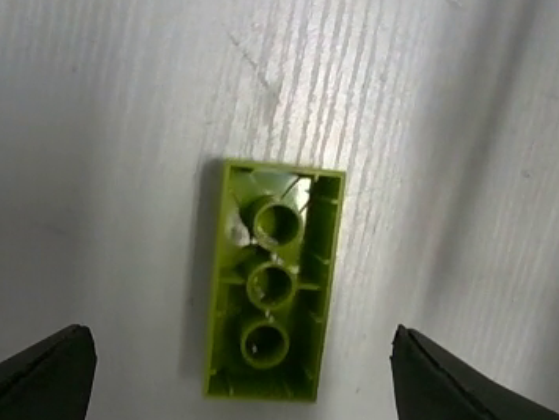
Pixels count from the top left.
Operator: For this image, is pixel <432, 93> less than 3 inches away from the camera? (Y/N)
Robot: N
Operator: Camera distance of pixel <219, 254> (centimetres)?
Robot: 16.1 centimetres
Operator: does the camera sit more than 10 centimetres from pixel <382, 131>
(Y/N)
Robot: Y
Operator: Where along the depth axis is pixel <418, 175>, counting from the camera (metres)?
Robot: 0.186 metres
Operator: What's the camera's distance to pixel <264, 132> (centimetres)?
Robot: 17.7 centimetres
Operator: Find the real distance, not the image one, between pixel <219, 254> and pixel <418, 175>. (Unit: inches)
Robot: 2.6 inches
